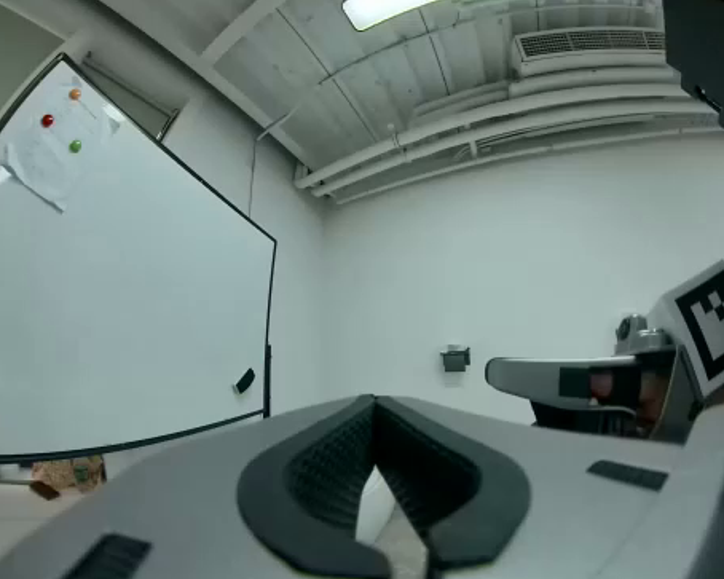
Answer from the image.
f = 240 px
Q1. Checking: how far is pixel x=464, y=275 from my camera right now?
A1. 1.65m

Q2. At what distance from the camera does pixel x=236, y=358 appear?
A2. 0.95m

Q3. Give a pixel on an eraser, and its distance along the optical axis in m. It may not be in the frame, in which case answer 'skip'.
A3. x=243, y=382, 0.93m

